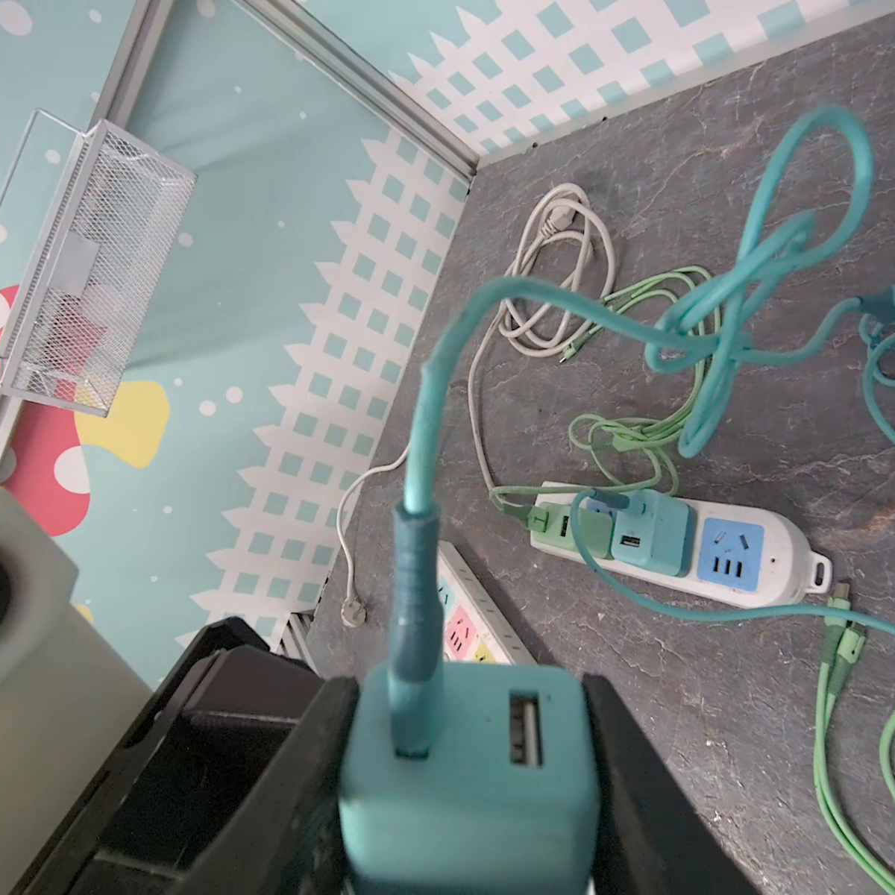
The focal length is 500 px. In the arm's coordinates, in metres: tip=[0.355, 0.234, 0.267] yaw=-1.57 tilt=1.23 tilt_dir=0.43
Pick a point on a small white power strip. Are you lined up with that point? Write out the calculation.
Small white power strip: at (754, 567)
Where the gripper would land if lowered straight down: (873, 738)
Gap right in the image ~ -0.019 m
Gap up in the image ~ 0.075 m
Image right, in the arm's axes = (cos(yaw), sin(yaw)) = (cos(-1.57), sin(-1.57)) = (0.001, -1.000)
Image up, in the arm's axes = (-sin(yaw), cos(yaw)) = (1.000, 0.001)
Move = gap right * image right + gap up * image up = -0.019 * (0.001, -1.000) + 0.075 * (1.000, 0.001) = (0.075, 0.019) m
New position = tip + move = (0.355, 0.234) + (0.075, 0.019) = (0.430, 0.253) m
Distance to move = sqrt(0.075**2 + 0.019**2) = 0.077 m
Lined up (within 0.02 m)? 0.077 >= 0.02, so no
